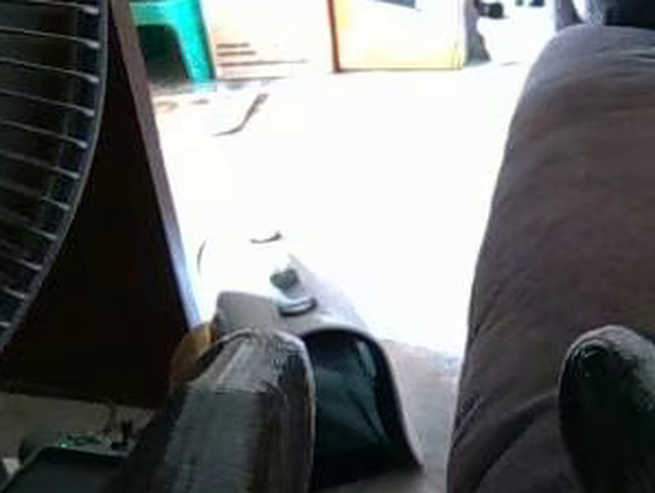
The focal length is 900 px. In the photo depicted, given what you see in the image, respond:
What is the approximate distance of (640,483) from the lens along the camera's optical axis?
77 millimetres

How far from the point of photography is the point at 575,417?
0.335ft

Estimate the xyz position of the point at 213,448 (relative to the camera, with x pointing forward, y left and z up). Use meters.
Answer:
(0.070, 0.009, -0.016)

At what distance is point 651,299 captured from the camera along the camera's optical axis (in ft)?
1.111

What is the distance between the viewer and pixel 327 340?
961mm

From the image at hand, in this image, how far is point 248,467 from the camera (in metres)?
0.068

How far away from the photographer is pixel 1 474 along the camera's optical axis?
635 millimetres

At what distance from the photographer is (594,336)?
9.9 centimetres

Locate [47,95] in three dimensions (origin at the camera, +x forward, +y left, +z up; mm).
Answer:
(323, 98, 53)

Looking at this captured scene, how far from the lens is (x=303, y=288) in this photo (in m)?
1.008

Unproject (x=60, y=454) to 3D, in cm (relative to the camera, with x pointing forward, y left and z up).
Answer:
(62.3, 18.6, -14.6)

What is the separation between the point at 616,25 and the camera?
746 millimetres
